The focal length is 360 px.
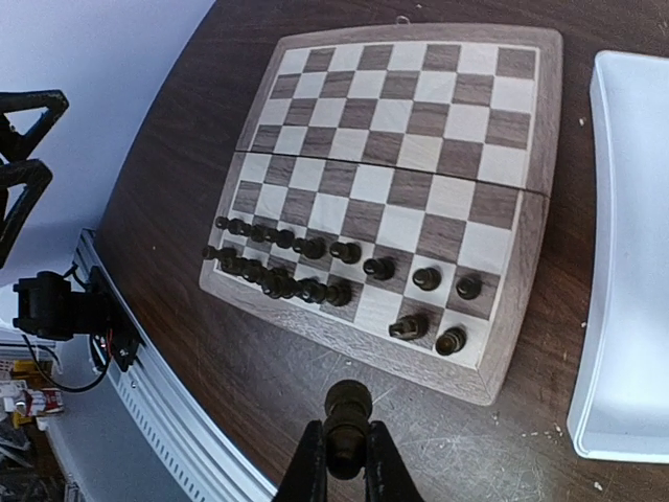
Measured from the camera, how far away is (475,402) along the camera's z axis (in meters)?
0.20

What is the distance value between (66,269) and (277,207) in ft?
1.86

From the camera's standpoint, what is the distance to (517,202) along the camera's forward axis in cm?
21.2

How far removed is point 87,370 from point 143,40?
1.908 ft

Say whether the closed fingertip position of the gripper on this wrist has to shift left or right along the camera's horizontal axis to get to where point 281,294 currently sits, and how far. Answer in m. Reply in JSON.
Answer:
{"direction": "left", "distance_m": 0.041}

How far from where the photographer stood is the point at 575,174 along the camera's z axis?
0.709 ft

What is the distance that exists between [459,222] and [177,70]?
0.52 m

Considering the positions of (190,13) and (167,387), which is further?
(190,13)

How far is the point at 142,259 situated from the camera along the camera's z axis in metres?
0.44

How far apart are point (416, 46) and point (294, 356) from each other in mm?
290

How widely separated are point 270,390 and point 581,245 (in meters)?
0.29

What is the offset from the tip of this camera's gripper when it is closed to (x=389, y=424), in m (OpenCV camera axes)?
(0.037, 0.083, 0.160)

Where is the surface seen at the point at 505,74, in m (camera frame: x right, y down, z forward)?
(0.125, -0.131, 0.226)

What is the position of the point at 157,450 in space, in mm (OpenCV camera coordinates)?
(-240, 266, 372)

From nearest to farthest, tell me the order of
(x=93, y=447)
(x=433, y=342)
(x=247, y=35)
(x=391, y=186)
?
(x=433, y=342), (x=391, y=186), (x=247, y=35), (x=93, y=447)

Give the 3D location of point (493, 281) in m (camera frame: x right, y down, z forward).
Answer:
(0.098, 0.022, 0.212)

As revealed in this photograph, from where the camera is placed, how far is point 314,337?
0.27 meters

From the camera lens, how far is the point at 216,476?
1.051 feet

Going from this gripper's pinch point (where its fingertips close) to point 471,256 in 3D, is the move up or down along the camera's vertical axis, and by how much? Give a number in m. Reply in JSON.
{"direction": "up", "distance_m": 0.049}

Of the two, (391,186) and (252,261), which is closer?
(391,186)

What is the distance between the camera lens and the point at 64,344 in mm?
553

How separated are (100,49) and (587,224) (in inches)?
26.82

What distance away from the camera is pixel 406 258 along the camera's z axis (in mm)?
243

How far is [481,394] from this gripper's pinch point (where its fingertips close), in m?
0.15

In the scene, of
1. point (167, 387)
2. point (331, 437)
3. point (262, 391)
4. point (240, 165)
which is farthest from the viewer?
point (167, 387)

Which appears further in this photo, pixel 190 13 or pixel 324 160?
pixel 190 13

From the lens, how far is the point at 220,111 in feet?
1.34
